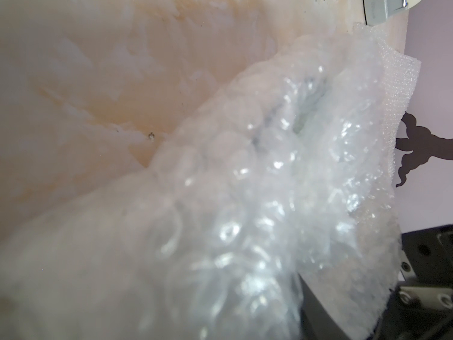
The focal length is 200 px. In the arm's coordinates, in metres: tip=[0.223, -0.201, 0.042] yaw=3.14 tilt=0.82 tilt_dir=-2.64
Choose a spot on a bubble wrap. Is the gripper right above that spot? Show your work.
Bubble wrap: at (172, 256)
Where the gripper would land: (188, 245)
Error right in the image ≈ -0.033 m
Error up in the image ≈ 0.025 m (as if seen from straight overhead; perspective puts the point's pixel below the landing spot)
Image right, in the arm's axes = (cos(yaw), sin(yaw)) = (cos(3.14), sin(3.14)) = (-1.000, 0.002)
Image up, in the arm's axes = (-sin(yaw), cos(yaw)) = (-0.002, -1.000)
Move = error right * image right + error up * image up = -0.033 * (-1.000, 0.002) + 0.025 * (-0.002, -1.000) = (0.033, -0.025) m
Target = tip + move = (0.223, -0.201) + (0.033, -0.025) = (0.256, -0.226) m
Distance to move = sqrt(0.033^2 + (-0.025)^2) = 0.041 m
Lined up (within 0.02 m)? 0.041 >= 0.02, so no
